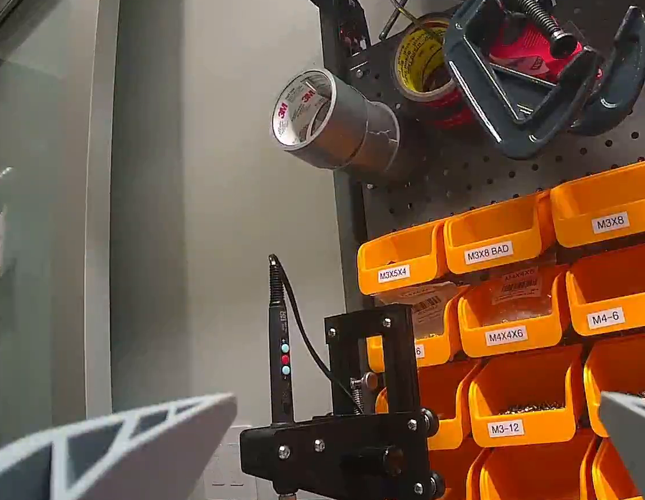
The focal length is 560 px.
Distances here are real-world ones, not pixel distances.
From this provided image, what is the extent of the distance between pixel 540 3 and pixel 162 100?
36.75 inches

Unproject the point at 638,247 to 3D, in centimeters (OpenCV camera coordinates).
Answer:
(25.4, -0.2, 41.8)

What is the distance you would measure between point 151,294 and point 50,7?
2.667ft

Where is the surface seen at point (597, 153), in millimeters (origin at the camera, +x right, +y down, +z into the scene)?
(260, -93, 499)

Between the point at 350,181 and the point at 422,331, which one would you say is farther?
the point at 350,181

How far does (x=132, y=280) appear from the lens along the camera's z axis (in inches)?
46.04

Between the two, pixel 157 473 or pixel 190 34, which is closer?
pixel 157 473

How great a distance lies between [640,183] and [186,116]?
92.2 cm

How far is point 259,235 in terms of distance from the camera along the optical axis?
951 millimetres

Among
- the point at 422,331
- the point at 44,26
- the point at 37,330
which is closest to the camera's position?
the point at 422,331

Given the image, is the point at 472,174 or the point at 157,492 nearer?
the point at 157,492

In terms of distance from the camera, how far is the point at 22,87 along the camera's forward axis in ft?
4.648

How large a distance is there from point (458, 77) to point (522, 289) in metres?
0.194

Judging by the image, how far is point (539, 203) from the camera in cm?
45.3

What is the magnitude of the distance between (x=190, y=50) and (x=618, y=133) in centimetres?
91.9

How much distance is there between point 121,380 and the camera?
114.7 centimetres

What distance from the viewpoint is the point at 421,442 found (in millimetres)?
431

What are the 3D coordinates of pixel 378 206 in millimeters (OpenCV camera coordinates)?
(64, -52, 664)

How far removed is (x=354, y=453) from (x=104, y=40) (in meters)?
1.004

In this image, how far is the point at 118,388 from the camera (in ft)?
3.763

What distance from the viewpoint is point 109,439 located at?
0.082m

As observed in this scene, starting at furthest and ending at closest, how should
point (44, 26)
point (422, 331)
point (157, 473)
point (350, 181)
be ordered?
point (44, 26) → point (350, 181) → point (422, 331) → point (157, 473)

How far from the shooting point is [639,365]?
405 millimetres
